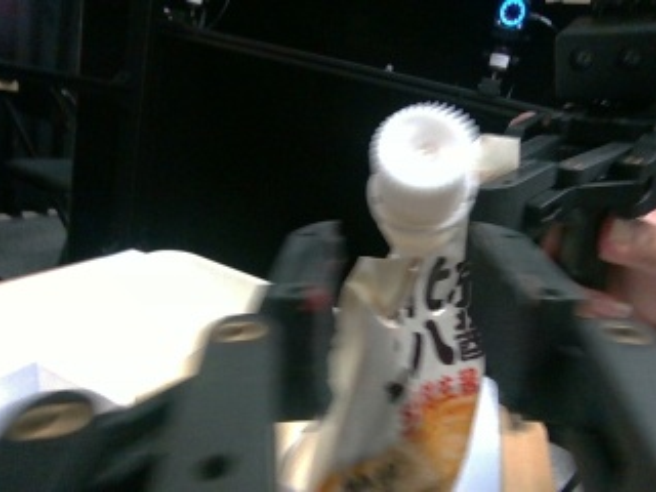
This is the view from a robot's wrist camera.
Query: Give an estimate of the distance between pixel [191, 105] and pixel [587, 150]. Report lengths in mm. Just the number.
Result: 1287
Query: How far is pixel [191, 105] from me, looking through this camera? Report lengths in mm. Just the number.
Result: 1312
Query: Guess how far pixel [406, 296] is from the lens. Report lengths in mm. Just the number.
Result: 127
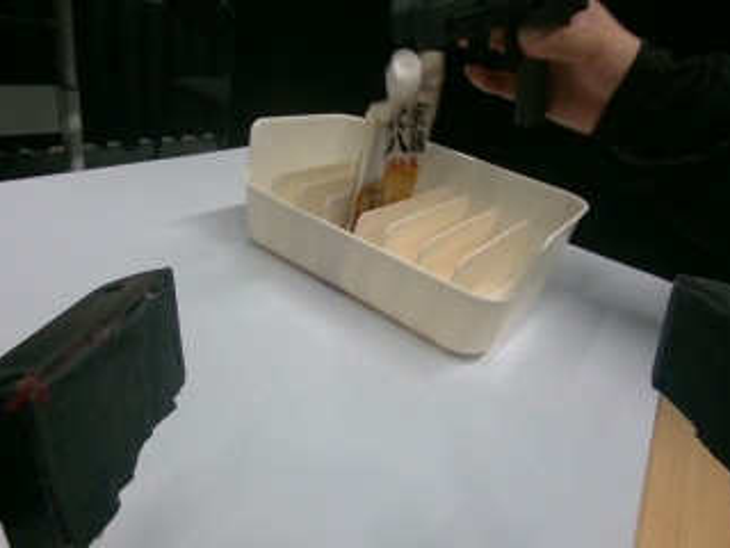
Query: Give an estimate of the distance between pixel [284, 53] and pixel [402, 218]. Report lengths in mm. Just the number.
Result: 1238
Query: How far is pixel [284, 53] from me, looking through this camera? Report lengths in mm. Just the number.
Result: 1426
Query: Guess how far pixel [318, 355] is from the lens. Report lengths in mm. Just the number.
Result: 294
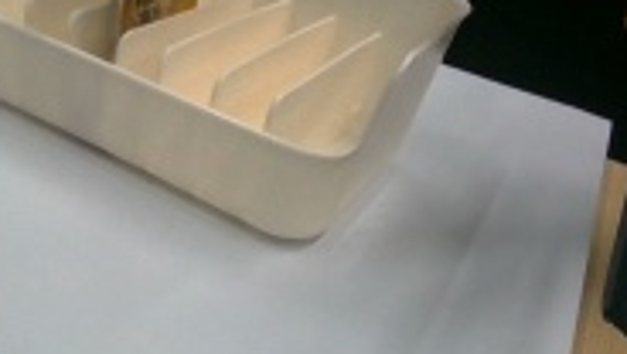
Query: Give an estimate of the distance between pixel [536, 284] and pixel [458, 185]. Report lengths in mm. Just the number.
Result: 77
Query: How far is pixel [536, 284] from me, looking through this camera? Report lengths in mm. Just the number.
Result: 348
Query: Guess how far pixel [488, 243] is from the lens. Report lengths in mm. Just the number.
Result: 367
